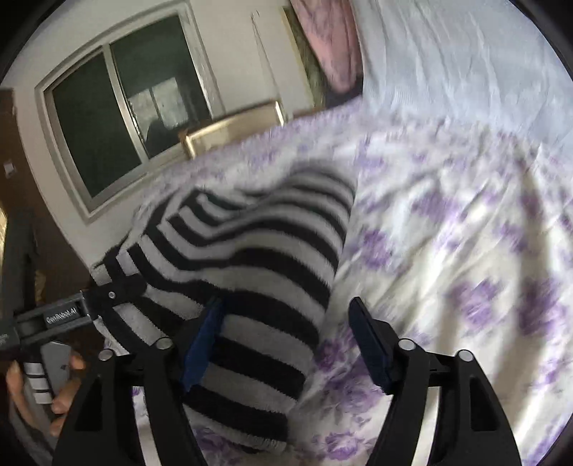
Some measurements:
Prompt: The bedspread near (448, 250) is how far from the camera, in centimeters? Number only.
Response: 15.5

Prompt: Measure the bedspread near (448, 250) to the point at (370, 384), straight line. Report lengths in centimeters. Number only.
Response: 13.1

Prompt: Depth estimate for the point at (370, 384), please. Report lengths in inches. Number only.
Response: 3.9

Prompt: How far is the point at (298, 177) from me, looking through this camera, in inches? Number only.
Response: 8.2

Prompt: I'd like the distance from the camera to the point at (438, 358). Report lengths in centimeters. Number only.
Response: 6.6

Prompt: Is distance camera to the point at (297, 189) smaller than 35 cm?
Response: Yes

